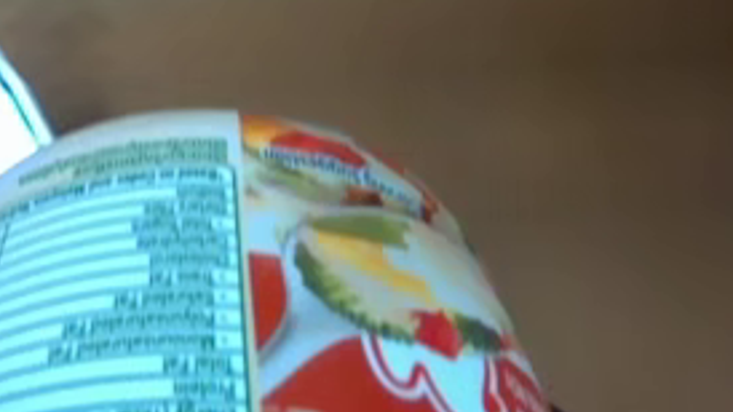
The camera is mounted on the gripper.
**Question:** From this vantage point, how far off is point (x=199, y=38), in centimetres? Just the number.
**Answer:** 62.7

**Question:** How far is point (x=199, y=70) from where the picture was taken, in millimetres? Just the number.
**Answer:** 617

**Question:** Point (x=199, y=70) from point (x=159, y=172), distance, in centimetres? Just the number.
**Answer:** 55.3

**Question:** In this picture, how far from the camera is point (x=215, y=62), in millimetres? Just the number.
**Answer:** 619

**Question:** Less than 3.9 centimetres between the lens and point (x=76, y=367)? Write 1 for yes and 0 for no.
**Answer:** 0

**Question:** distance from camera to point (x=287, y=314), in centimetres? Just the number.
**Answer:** 7.1

